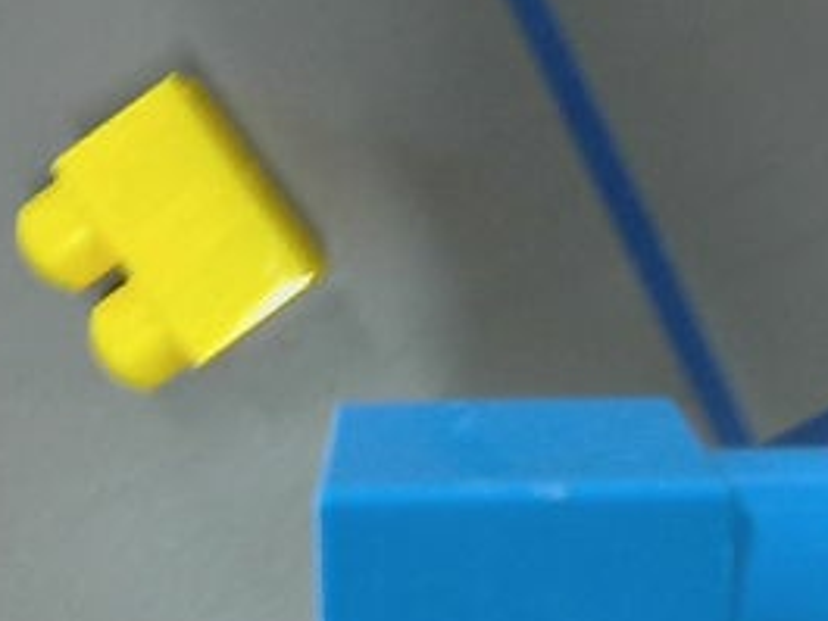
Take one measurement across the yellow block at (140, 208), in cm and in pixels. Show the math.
Actual size ≈ 6.2 cm
Opposite edges: (88, 137), (236, 338)
Size in the image = √((236 − 88)² + (338 − 137)²) = 250 px
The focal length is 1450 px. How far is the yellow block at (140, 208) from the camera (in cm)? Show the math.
Distance from the camera = focal length × actual size / size in the image = 1450 × 6.2 / 250 = 36.0 cm
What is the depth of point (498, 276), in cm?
39.9
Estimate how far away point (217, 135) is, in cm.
36.7
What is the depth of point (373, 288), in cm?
39.8
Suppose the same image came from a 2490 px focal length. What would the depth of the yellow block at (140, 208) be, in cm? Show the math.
Distance from the camera = focal length × actual size / size in the image = 2490 × 6.2 / 250 = 61.8 cm
